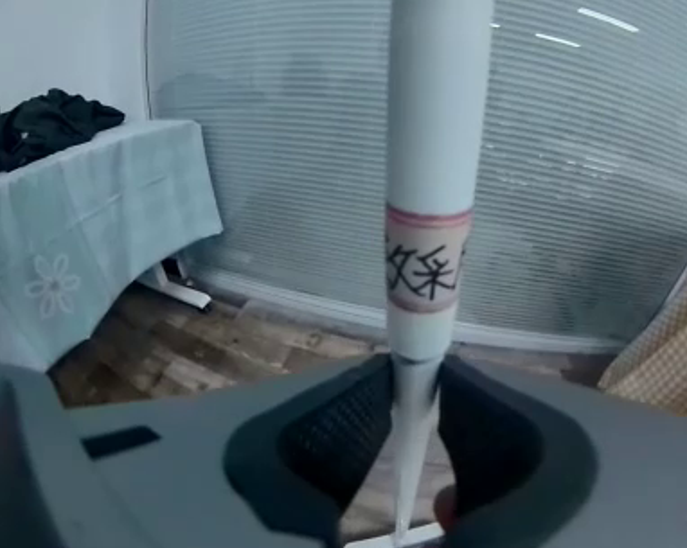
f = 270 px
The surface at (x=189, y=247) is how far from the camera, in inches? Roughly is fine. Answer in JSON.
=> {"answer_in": 51}
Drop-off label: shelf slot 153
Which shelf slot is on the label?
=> The label gives shelf slot 153.
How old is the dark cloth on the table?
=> The photo can't show how old the dark cloth is.
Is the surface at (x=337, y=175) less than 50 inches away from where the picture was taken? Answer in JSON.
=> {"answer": true}
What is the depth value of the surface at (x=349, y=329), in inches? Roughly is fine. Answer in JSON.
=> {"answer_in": 45}
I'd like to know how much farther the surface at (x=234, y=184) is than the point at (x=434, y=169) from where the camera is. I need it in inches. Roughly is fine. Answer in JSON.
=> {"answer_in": 36}
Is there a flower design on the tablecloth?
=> Yes, a pale flower design is on the tablecloth.
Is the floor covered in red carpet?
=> No, the floor has a brown wood-look surface.
